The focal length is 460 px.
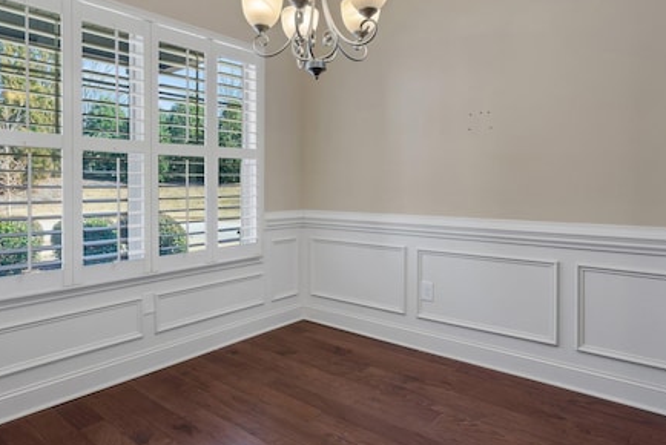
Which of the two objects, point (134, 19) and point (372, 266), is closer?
point (134, 19)

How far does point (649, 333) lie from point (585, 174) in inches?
36.6

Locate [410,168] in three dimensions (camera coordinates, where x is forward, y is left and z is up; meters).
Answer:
(3.46, -0.56, 0.41)

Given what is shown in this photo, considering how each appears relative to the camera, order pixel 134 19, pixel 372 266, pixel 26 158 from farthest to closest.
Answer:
pixel 372 266
pixel 134 19
pixel 26 158

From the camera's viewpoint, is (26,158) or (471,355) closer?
(26,158)

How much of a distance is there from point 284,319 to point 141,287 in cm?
140

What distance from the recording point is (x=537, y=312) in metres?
3.05

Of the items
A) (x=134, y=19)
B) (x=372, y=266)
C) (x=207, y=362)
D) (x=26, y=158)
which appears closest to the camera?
(x=26, y=158)

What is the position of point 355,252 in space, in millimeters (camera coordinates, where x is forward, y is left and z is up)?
(3822, -168, -236)

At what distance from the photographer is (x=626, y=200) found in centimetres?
271

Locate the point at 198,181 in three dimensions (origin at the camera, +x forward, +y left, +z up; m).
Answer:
(3.14, 0.94, 0.29)

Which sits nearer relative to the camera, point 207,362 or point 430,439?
point 430,439

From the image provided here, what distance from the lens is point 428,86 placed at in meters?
3.34

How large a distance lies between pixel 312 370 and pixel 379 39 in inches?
97.7

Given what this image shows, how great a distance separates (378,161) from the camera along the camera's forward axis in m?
3.62

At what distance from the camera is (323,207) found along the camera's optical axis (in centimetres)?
397

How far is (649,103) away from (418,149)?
1.36m

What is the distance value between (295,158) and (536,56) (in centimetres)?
197

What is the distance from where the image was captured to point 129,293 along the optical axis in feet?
9.33

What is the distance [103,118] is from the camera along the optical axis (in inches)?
101

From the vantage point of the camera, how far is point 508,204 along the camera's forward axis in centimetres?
309

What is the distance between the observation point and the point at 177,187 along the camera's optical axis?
2990 millimetres

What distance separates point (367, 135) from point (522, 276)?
151cm
